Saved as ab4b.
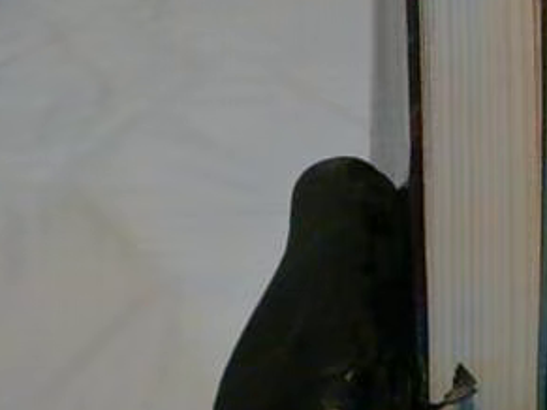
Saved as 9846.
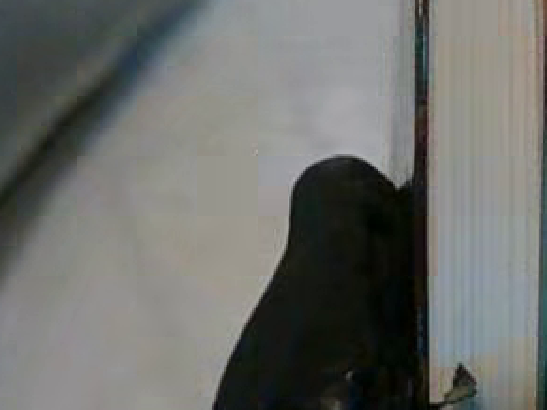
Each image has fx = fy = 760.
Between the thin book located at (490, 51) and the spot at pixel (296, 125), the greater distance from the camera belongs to the spot at pixel (296, 125).
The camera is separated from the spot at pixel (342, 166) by nine centimetres.
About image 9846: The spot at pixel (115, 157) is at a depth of thirty-one centimetres.
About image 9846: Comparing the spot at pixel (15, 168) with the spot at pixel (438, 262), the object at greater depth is the spot at pixel (15, 168).
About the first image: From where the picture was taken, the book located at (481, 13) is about six centimetres away.
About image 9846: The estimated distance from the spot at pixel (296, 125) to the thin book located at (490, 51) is twenty-four centimetres.
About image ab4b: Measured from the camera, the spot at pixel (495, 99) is six centimetres away.
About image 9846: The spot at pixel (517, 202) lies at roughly six centimetres from the camera.
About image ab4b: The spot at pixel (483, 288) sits six centimetres from the camera.
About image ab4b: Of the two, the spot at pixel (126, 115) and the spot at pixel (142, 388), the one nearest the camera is the spot at pixel (142, 388).
